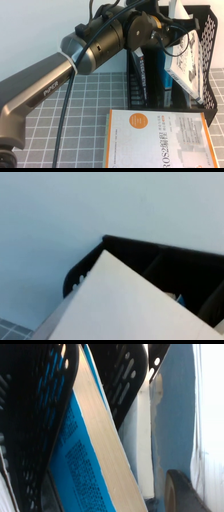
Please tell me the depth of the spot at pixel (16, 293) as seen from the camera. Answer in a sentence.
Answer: The camera is separated from the spot at pixel (16, 293) by 64.3 cm.
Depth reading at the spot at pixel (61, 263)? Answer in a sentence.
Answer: The z-distance from the camera to the spot at pixel (61, 263) is 53.0 cm.
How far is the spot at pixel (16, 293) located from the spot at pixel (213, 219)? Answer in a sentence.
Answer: distance from the spot at pixel (16, 293) to the spot at pixel (213, 219) is roughly 41.4 cm
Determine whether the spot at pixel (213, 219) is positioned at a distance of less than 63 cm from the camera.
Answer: Yes.
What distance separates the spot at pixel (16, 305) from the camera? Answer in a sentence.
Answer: The distance between the camera and the spot at pixel (16, 305) comes out to 67.2 cm.
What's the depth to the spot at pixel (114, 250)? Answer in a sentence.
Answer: The depth of the spot at pixel (114, 250) is 44.4 cm.
